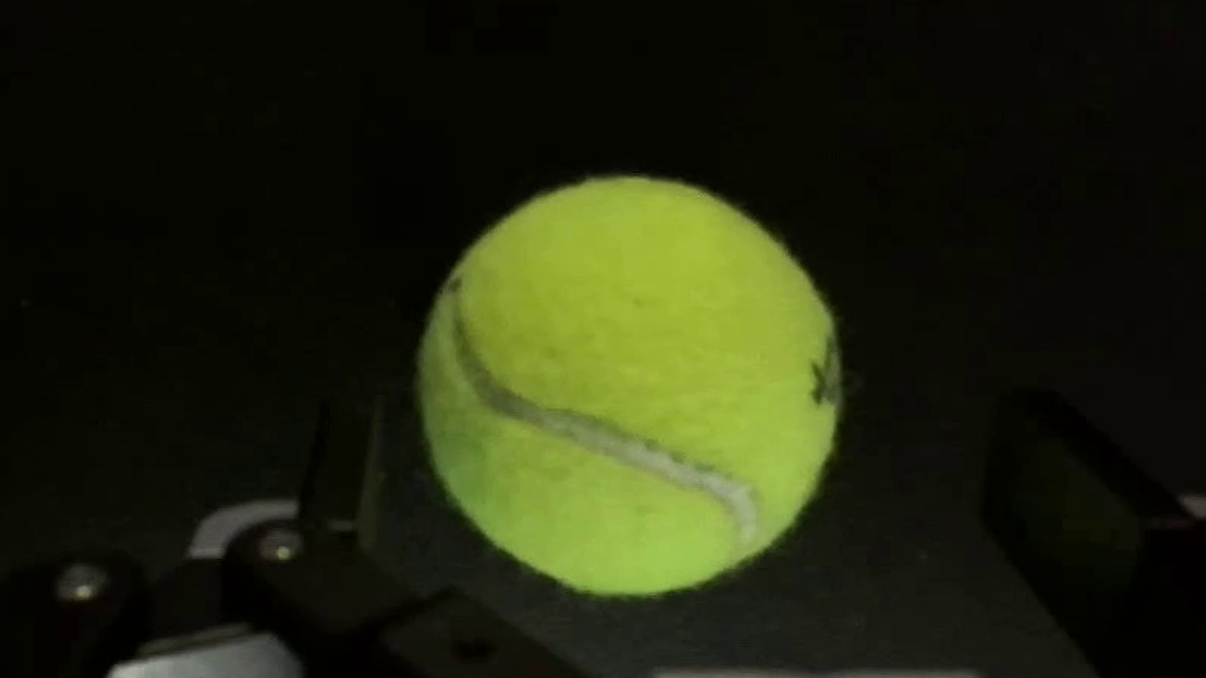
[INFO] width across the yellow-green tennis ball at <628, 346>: 6.3 centimeters
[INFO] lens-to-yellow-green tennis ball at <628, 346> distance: 15.5 centimeters
